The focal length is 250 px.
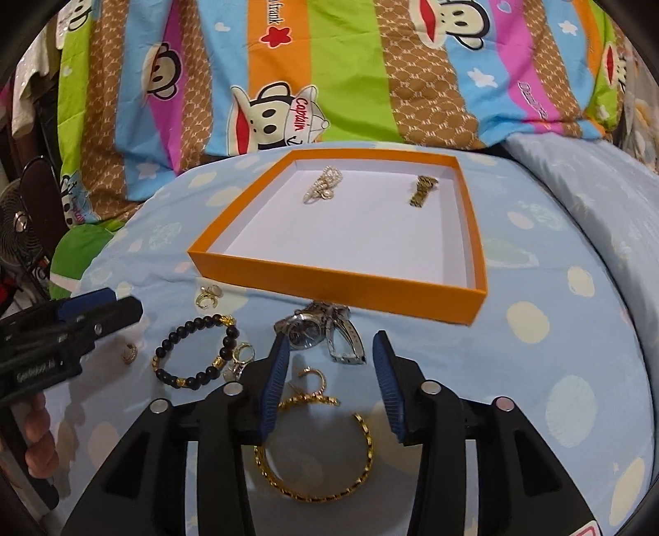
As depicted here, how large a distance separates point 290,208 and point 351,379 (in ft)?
0.608

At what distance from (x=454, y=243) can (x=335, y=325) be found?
0.394ft

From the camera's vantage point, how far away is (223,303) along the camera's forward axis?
0.180m

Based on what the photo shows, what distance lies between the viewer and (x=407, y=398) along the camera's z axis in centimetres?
7.4

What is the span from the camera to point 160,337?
0.541ft

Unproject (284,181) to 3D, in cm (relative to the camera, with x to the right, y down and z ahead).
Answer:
(-5.7, -11.9, 29.7)

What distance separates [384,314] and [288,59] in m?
0.531

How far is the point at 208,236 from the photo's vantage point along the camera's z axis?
0.639 feet

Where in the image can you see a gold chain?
(313, 491)

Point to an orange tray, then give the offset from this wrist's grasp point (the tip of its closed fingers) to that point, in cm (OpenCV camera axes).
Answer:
[330, 285], offset (-0.2, -3.2, 2.2)

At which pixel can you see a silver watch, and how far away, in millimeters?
(317, 328), 147 millimeters

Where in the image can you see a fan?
(21,231)

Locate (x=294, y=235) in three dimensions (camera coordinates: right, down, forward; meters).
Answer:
(-0.032, -0.037, 0.223)

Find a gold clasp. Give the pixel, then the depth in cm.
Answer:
(208, 296), 18.6 cm

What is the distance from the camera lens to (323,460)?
101mm

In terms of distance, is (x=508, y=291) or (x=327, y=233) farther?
(x=327, y=233)

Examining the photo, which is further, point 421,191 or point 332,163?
point 332,163

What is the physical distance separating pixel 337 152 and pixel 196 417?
30.3cm

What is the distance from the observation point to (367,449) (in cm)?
10.2

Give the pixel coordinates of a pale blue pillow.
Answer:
(597, 186)

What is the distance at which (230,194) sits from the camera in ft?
1.002

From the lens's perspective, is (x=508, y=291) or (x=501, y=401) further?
(x=508, y=291)

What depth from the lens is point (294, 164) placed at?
0.310 metres
